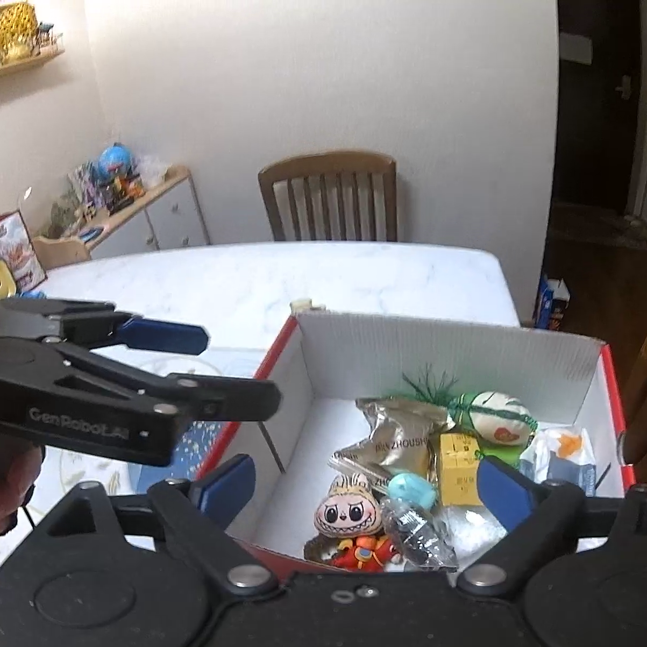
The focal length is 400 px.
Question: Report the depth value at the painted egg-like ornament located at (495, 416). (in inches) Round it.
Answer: Its depth is about 12 in.

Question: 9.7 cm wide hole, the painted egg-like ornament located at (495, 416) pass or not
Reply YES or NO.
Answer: YES

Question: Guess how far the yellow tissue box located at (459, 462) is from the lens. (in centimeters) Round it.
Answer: Estimated at 28 cm.

